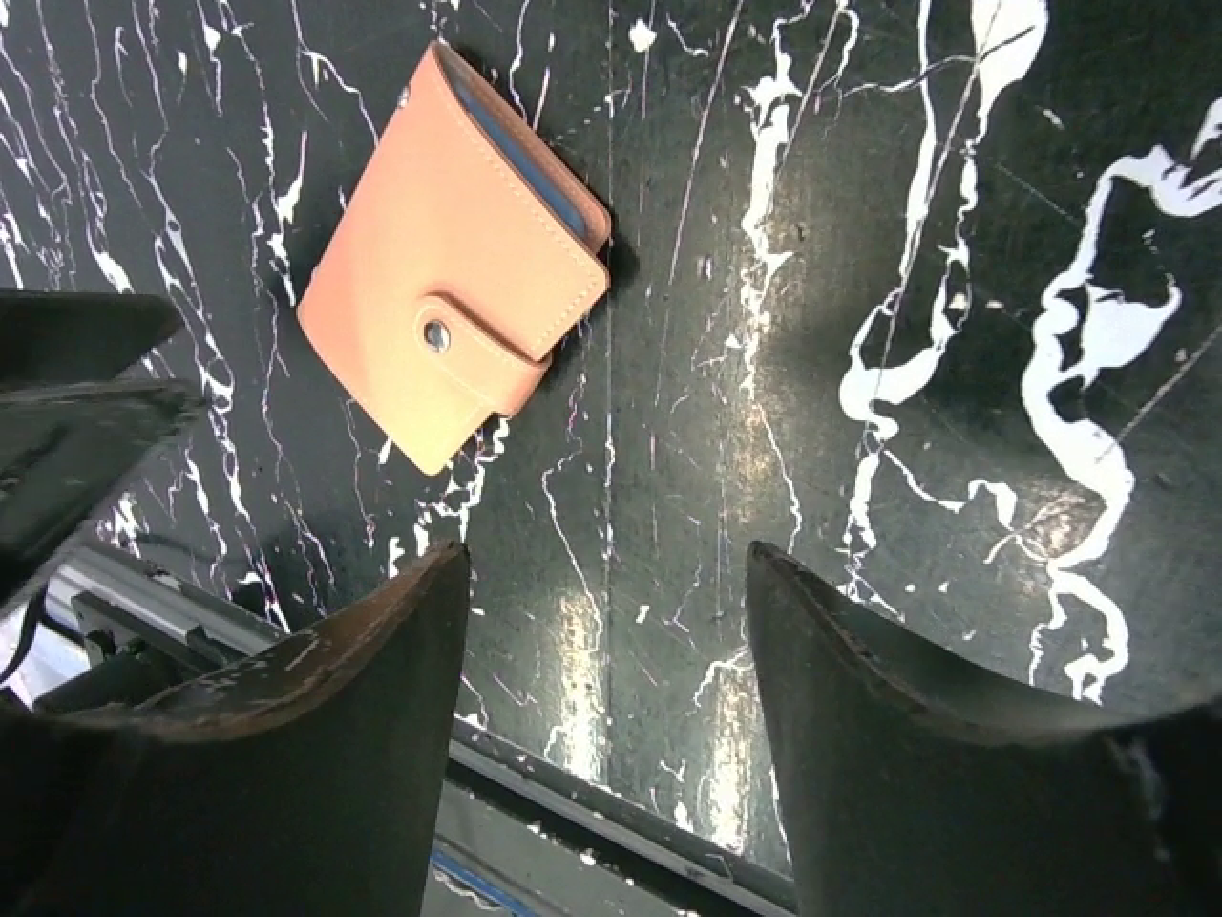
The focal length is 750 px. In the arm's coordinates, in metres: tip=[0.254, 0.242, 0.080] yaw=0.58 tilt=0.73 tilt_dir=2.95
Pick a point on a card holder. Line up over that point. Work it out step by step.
Card holder: at (461, 266)
Going straight down, the gripper lands at: (752, 455)
Offset right in the image ≈ -0.082 m
Offset up in the image ≈ 0.048 m
Image right, in the arm's axes = (cos(yaw), sin(yaw)) = (cos(0.58), sin(0.58)) = (0.836, 0.548)
Image up, in the arm's axes = (-sin(yaw), cos(yaw)) = (-0.548, 0.836)
Move = offset right × image right + offset up × image up = -0.082 × (0.836, 0.548) + 0.048 × (-0.548, 0.836) = (-0.095, -0.005) m
New position = tip + move = (0.254, 0.242) + (-0.095, -0.005) = (0.159, 0.237) m
Distance to move = √((-0.095)² + (-0.005)²) = 0.095 m
Lined up before the move (within 0.02 m)? 0.095 ≥ 0.02, so no
